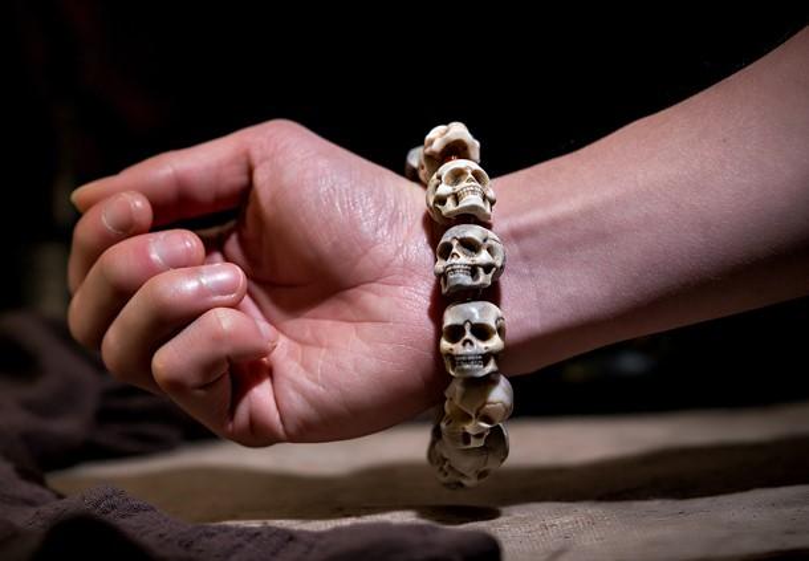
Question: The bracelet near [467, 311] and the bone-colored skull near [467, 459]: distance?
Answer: Approximately 3.7 centimeters.

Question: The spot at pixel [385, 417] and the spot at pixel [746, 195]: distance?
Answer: Approximately 10.4 centimeters.

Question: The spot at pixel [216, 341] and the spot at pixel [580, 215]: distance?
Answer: Approximately 9.5 centimeters.

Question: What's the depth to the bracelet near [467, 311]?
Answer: Approximately 28.9 centimeters.

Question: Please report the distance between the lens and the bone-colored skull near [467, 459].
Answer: Approximately 29.7 centimeters.

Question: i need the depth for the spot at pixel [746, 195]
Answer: Approximately 28.9 centimeters.

